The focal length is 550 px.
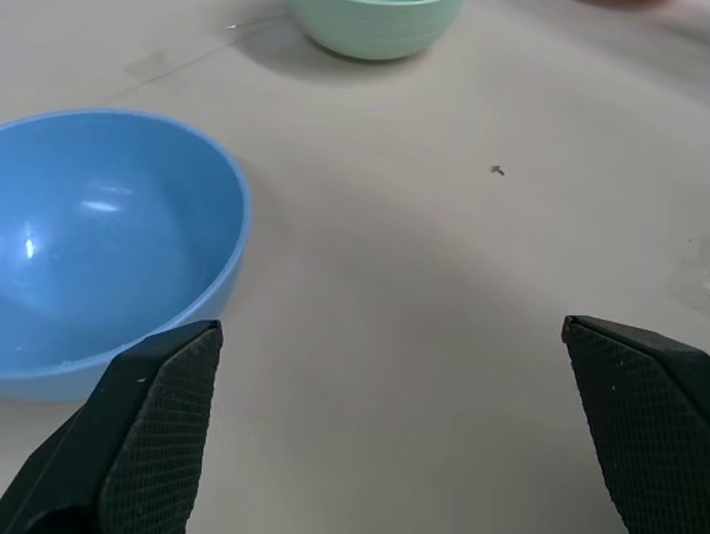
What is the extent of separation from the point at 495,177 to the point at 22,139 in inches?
9.28

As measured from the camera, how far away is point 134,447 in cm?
6.3

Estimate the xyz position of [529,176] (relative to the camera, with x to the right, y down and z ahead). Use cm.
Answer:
(9.9, -5.1, 31.5)

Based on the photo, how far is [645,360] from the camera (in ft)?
0.249

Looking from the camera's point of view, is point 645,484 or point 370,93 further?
point 370,93

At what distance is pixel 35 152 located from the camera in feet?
0.790

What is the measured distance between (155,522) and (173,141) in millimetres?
201

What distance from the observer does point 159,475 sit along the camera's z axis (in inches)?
2.72

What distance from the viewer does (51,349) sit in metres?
0.218

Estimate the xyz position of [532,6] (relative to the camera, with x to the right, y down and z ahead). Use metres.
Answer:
(0.143, -0.210, 0.451)

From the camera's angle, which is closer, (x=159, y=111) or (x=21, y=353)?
(x=21, y=353)

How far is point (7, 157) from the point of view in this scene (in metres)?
0.236

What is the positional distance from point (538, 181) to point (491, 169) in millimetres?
27

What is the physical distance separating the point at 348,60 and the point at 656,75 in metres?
0.220

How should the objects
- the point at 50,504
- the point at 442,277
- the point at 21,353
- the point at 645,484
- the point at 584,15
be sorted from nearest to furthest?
1. the point at 50,504
2. the point at 645,484
3. the point at 21,353
4. the point at 442,277
5. the point at 584,15

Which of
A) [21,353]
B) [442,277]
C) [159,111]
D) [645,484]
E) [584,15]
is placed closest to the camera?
[645,484]

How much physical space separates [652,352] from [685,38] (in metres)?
0.463

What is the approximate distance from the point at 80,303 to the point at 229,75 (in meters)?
0.195

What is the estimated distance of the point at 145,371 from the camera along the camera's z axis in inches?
2.85

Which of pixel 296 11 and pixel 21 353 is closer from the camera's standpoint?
pixel 21 353

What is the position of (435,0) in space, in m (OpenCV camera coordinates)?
(0.048, -0.158, 0.332)

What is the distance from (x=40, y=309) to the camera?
0.751 ft

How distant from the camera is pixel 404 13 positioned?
334mm
